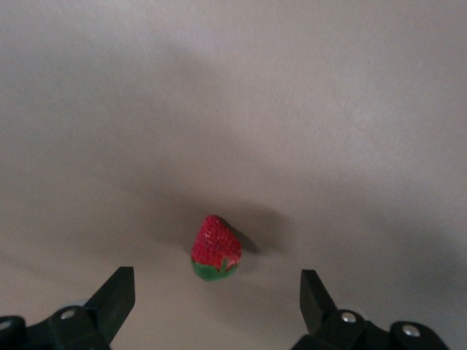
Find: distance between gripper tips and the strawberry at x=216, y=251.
0.8 in.
